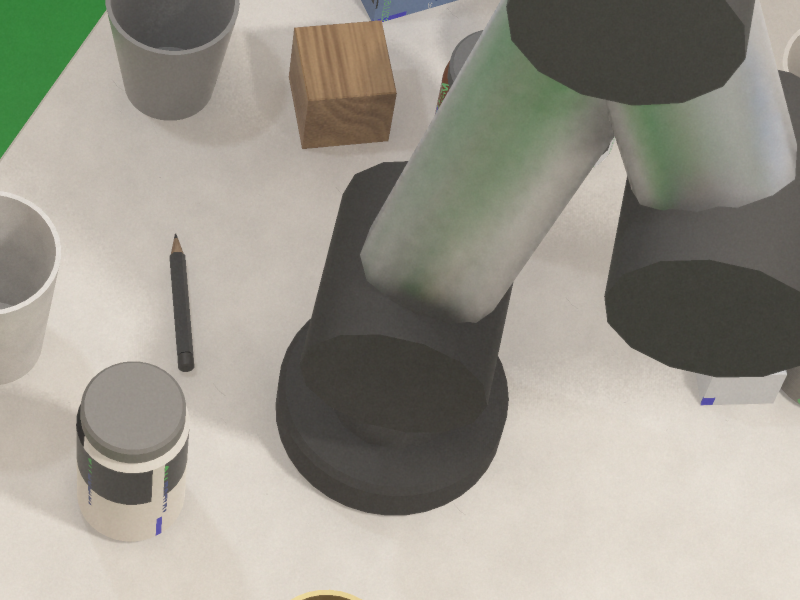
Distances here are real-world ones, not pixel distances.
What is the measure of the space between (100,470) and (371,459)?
170 mm

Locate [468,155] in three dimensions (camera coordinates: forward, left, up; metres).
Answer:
(1.297, -0.034, 0.071)

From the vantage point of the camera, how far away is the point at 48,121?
1.690 metres

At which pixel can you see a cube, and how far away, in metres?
[342,84], 1.658 metres

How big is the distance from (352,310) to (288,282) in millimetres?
226

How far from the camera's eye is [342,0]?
176.0 centimetres

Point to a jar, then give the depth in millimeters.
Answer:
(132,451), 1451 millimeters

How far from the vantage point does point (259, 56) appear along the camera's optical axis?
173.1 centimetres

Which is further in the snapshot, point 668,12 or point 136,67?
point 136,67

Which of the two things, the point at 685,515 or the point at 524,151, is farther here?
the point at 685,515

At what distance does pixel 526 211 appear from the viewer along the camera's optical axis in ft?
4.321

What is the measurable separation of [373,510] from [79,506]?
0.568 ft

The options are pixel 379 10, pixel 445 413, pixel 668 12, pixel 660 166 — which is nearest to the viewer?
pixel 668 12

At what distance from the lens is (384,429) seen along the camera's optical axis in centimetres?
154.0

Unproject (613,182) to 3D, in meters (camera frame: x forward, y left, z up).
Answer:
(1.710, -0.138, 0.076)

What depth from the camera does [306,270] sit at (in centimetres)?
165.4

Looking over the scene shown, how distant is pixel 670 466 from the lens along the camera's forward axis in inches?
63.42

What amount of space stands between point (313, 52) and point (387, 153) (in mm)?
85

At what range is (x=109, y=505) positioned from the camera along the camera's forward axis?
150.6cm
